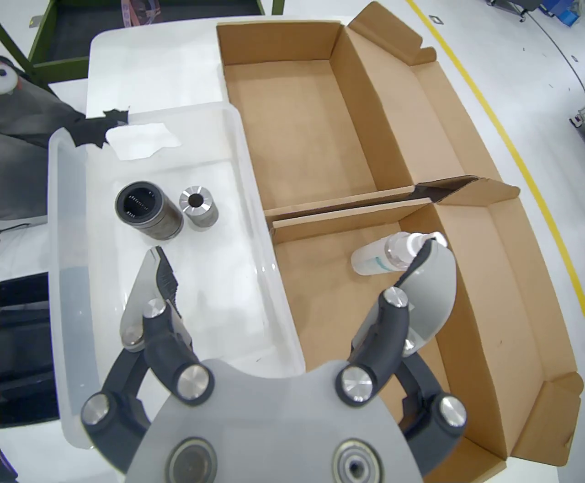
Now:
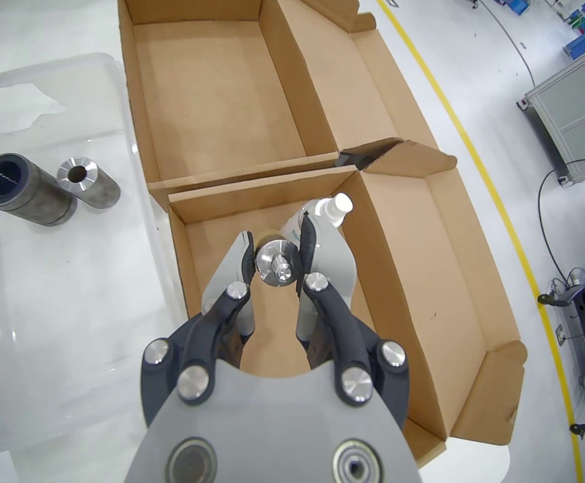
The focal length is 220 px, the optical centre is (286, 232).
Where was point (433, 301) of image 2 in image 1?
[499, 329]
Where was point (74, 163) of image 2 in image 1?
[192, 190]
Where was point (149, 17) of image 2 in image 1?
[237, 59]
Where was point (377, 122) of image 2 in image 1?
[441, 152]
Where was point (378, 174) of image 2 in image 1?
[448, 206]
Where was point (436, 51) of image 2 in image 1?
[483, 66]
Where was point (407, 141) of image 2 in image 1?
[481, 178]
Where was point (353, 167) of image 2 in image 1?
[428, 200]
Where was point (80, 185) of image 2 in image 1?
[198, 210]
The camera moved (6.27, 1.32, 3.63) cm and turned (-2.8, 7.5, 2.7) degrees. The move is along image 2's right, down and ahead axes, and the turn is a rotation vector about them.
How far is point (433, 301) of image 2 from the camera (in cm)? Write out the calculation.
In image 1: (499, 329)
Lens distortion: too large to triangulate
Depth ~ 26.9 cm
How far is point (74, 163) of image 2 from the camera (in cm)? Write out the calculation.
In image 1: (192, 190)
Lens distortion: too large to triangulate
Depth ~ 20.6 cm
